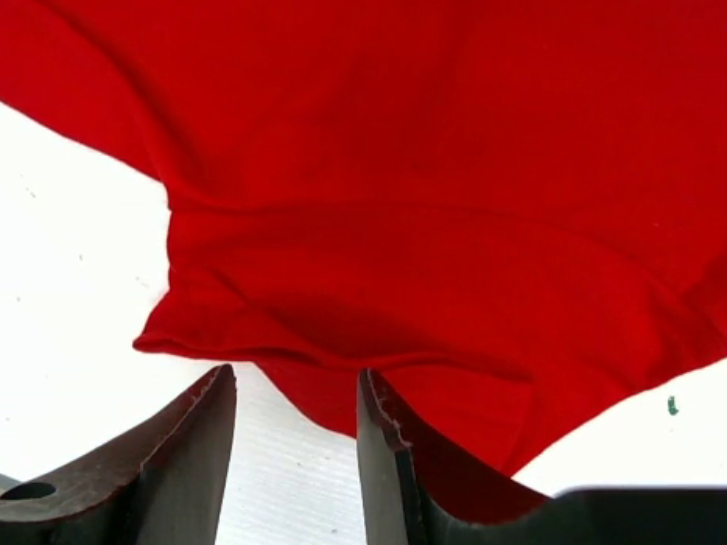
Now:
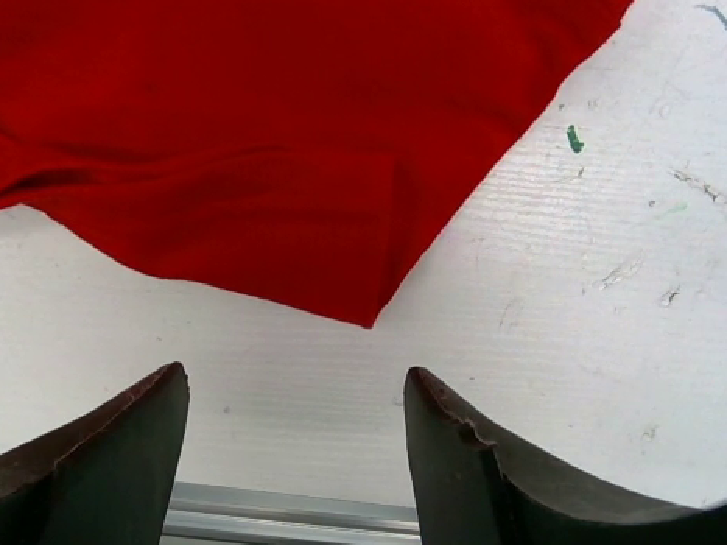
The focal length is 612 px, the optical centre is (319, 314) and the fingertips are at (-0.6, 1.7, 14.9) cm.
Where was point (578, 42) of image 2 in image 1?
[695, 356]
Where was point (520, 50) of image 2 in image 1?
[649, 343]
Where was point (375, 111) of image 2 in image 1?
[529, 350]
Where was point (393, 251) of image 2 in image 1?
[515, 449]
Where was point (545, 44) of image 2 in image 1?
[670, 347]
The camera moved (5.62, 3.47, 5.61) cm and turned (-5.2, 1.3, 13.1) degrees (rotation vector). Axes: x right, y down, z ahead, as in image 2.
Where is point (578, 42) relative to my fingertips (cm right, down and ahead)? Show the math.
Same point in image 1: (695, 356)
Lens distortion: small
Corrected for the turn = (695, 356) rotated by (5.2, -1.3, -13.1) degrees = (671, 217)
Shift in y = 217 - 42 = 175 px
Pixels from centre = 217 - 314 = -97 px
Depth = (focal length * move down - pixels from centre * move ahead) / shift = (612 * 3.47 - (-97) * 5.61) / 175 = (2123.64 - (-544.17)) / 175 = 2667.81 / 175 = 15.2 cm
Right of the camera = (x - centre x) * depth / focal length = (578 - 319) * 15.2 / 612 = 6.4 cm
Down from the camera = (y - centre y) * depth / focal length = (42 - 314) * 15.2 / 612 = -6.8 cm
Offset = (right, down, depth) - fingertips = (6.4, -6.8, 15.2) - (-0.6, 1.7, 14.9) = (7.0, -8.5, 0.3) cm
Would the fingertips close on that exact spot? no
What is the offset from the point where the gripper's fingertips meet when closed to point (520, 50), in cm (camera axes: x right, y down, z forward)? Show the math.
Same point in image 1: (649, 343)
Lens distortion: small
Corrected for the turn = (649, 343) rotated by (5.2, -1.3, -13.1) degrees = (625, 214)
Shift in y = 214 - 50 = 164 px
Pixels from centre = 214 - 314 = -100 px
Depth = (focal length * move down - pixels from centre * move ahead) / shift = (612 * 3.47 - (-100) * 5.61) / 164 = (2123.64 - (-561)) / 164 = 2684.64 / 164 = 16.4 cm
Right of the camera = (x - centre x) * depth / focal length = (520 - 319) * 16.4 / 612 = 5.4 cm
Down from the camera = (y - centre y) * depth / focal length = (50 - 314) * 16.4 / 612 = -7.1 cm
Offset = (right, down, depth) - fingertips = (5.4, -7.1, 16.4) - (-0.6, 1.7, 14.9) = (6.0, -8.8, 1.5) cm
Would the fingertips close on that exact spot? no
